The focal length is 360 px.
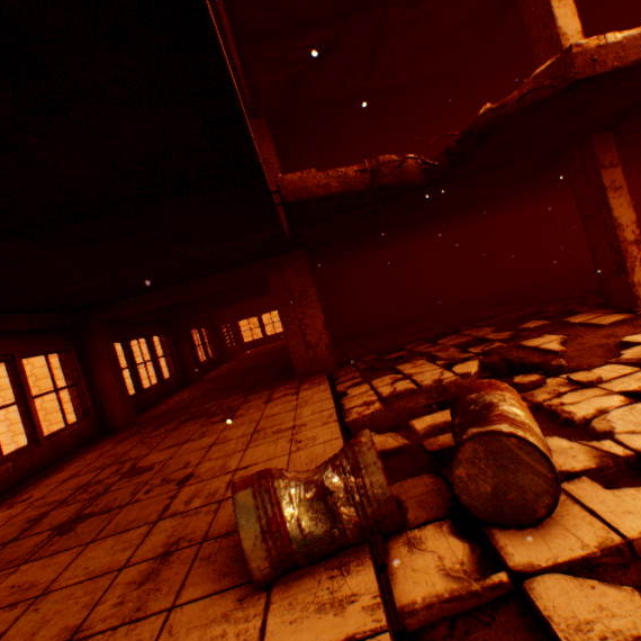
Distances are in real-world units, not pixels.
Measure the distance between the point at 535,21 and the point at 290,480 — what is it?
7.54 meters

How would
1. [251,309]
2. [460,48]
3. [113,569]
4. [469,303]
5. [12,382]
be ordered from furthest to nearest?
1. [251,309]
2. [469,303]
3. [460,48]
4. [12,382]
5. [113,569]

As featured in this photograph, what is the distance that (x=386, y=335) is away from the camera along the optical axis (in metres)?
10.4

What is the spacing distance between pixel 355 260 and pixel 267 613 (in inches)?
464

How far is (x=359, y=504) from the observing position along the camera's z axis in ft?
6.26

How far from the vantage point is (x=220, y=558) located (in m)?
2.34

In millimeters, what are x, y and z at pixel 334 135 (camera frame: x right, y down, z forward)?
(390, -4999, 9459)

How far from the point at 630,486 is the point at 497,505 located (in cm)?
84

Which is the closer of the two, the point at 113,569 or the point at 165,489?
the point at 113,569

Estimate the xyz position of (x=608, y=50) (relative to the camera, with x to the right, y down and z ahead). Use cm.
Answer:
(274, -257, 320)

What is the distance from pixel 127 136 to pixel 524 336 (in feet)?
19.8

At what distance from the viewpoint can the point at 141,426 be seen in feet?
25.2

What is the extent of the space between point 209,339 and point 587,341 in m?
15.9

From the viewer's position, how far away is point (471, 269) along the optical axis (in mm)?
13005

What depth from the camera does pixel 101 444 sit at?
7050mm

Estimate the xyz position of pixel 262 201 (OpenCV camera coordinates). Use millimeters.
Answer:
(-648, -1350, 4037)

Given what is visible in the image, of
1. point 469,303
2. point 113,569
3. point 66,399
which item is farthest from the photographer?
point 66,399

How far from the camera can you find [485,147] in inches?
176

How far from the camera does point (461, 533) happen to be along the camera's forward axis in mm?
2107

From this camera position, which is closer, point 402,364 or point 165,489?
point 165,489

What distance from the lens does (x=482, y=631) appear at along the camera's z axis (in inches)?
60.2

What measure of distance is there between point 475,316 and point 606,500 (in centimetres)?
751

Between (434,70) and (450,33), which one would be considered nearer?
(450,33)
